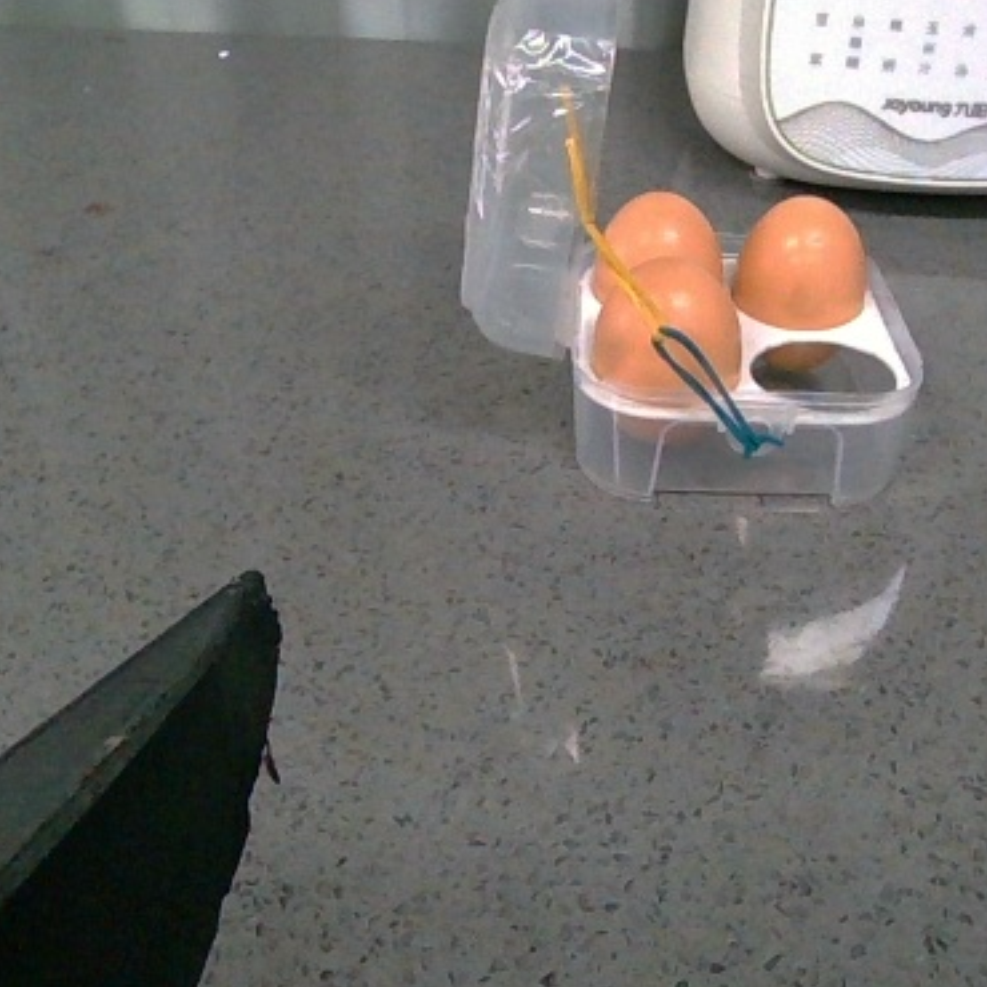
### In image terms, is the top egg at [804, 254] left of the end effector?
no

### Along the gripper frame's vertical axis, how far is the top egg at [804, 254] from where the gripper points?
2.3 in down

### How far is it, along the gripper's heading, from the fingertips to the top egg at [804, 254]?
8.9 in

